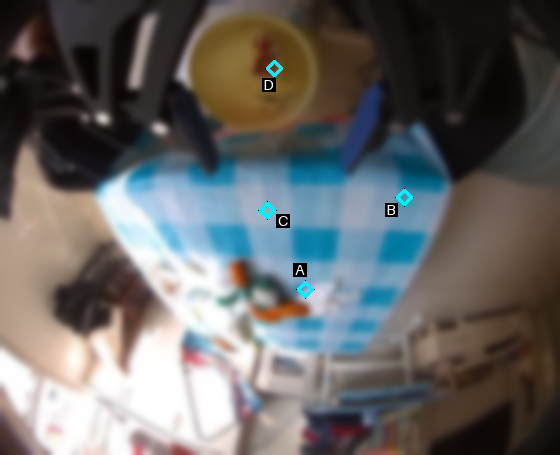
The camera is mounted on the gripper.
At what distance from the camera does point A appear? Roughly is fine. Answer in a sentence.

The z-distance from the camera to point A is 317 mm.

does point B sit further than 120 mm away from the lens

yes

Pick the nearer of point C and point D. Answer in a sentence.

The nearer to the camera, of point C and point D, is point C.

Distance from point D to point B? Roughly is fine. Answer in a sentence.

The segment joining point B and point D has a length of 446 mm.

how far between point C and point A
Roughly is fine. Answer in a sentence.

The direct distance between point C and point A works out to 150 mm.

